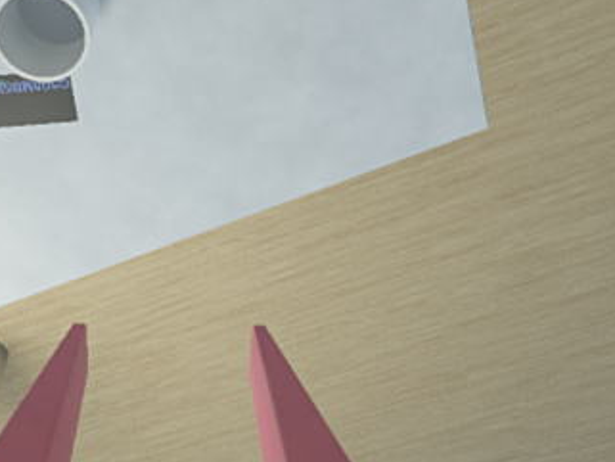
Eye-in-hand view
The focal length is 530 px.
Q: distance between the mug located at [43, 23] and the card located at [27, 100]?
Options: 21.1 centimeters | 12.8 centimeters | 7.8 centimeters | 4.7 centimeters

7.8 centimeters

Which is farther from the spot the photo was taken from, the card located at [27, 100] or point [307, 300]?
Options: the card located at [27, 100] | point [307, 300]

point [307, 300]

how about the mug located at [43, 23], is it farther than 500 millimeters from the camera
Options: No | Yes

No

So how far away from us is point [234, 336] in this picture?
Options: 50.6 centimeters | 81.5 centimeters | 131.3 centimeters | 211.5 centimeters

211.5 centimeters

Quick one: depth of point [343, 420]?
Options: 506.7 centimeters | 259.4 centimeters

259.4 centimeters

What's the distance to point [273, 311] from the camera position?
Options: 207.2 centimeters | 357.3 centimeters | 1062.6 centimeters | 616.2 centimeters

207.2 centimeters

